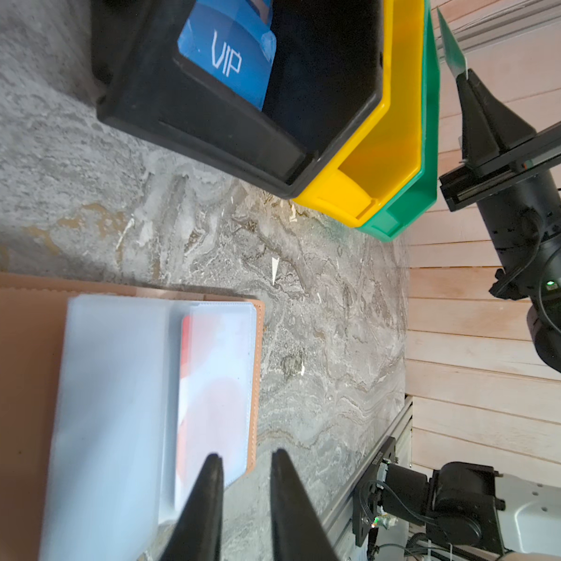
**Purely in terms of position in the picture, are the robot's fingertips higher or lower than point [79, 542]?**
higher

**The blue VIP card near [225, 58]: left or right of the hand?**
left

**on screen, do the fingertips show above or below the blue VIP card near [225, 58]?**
below

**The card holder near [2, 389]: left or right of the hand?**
left

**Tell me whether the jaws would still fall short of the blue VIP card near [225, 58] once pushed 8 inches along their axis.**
no

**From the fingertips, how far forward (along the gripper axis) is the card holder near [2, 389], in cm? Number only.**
1.0

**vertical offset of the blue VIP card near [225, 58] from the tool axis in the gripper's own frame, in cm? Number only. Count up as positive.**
11.2

